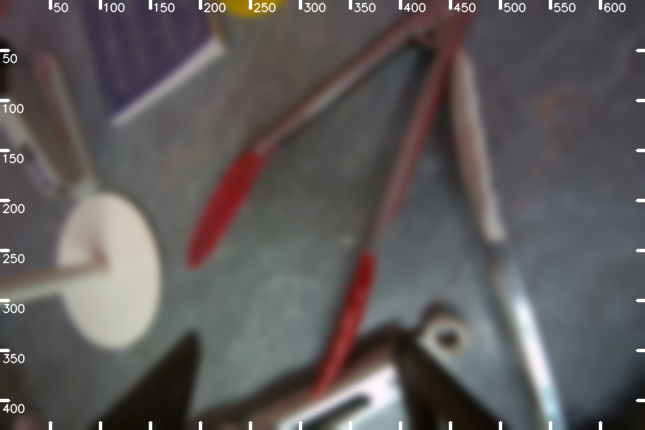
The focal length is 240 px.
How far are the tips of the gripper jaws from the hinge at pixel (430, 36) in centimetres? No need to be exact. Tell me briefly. 17 cm away.
